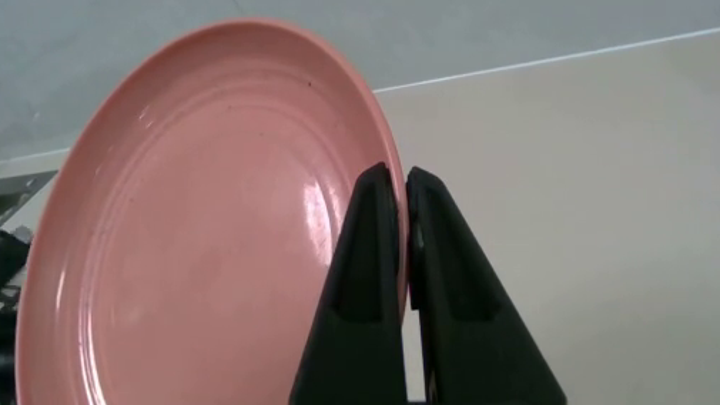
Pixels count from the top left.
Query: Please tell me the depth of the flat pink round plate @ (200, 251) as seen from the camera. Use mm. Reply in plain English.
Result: The flat pink round plate @ (200, 251) sits 163 mm from the camera.
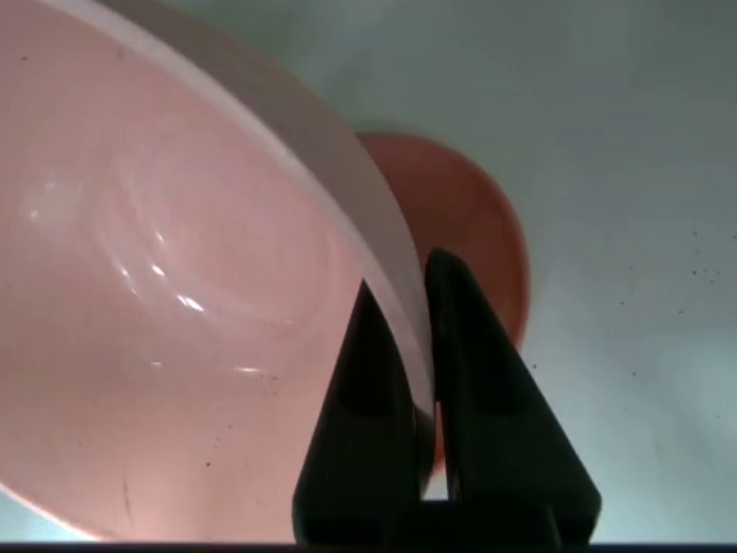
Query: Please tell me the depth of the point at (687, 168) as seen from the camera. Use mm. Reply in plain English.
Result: The point at (687, 168) sits 168 mm from the camera.
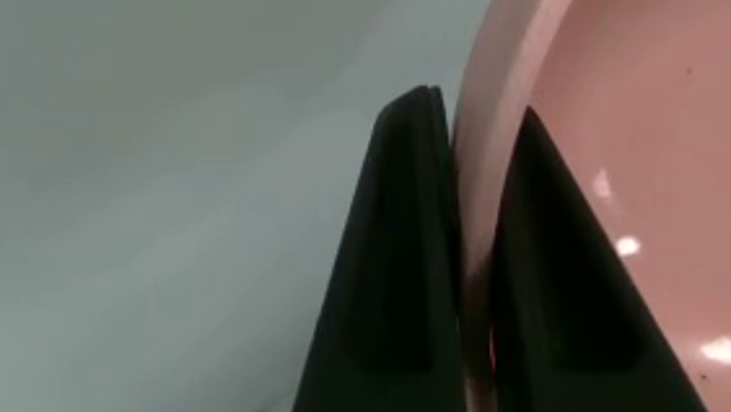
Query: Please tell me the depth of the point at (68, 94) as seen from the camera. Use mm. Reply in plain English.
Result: The point at (68, 94) sits 198 mm from the camera.
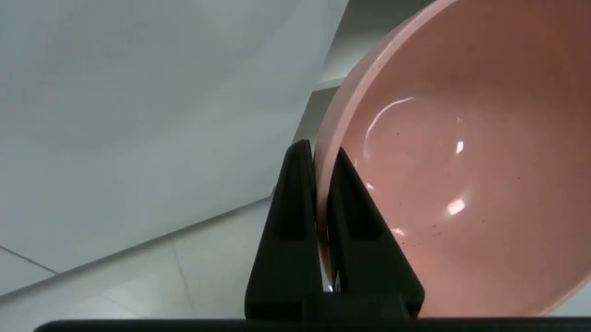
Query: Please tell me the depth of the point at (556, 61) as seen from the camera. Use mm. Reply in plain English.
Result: The point at (556, 61) sits 130 mm from the camera.
